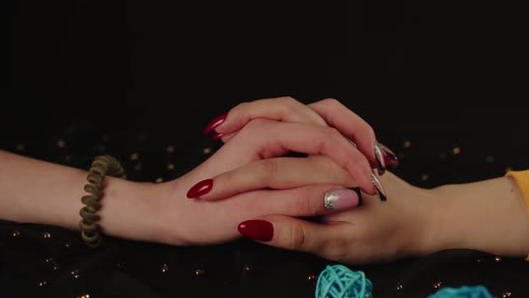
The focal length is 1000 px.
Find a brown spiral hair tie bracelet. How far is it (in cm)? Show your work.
Pixel: (93, 199)
Endpoints: (85, 243), (106, 155)
Size in the image = √((106 − 85)² + (243 − 155)²) = 90 px
Actual size ≈ 6.4 cm
Distance from the camera = focal length × actual size ÷ size in the image = 1000 × 6.4 ÷ 90 = 71.1 cm
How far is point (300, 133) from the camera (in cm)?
71.5
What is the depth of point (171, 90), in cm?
97.9
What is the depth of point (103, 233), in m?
0.708
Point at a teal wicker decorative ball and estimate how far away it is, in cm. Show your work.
Pixel: (341, 290)
Endpoints: (315, 295), (371, 283)
Size in the image = √((371 − 315)² + (295 − 283)²) = 57 px
Actual size ≈ 3.7 cm
Distance from the camera = focal length × actual size ÷ size in the image = 1000 × 3.7 ÷ 57 = 64.9 cm
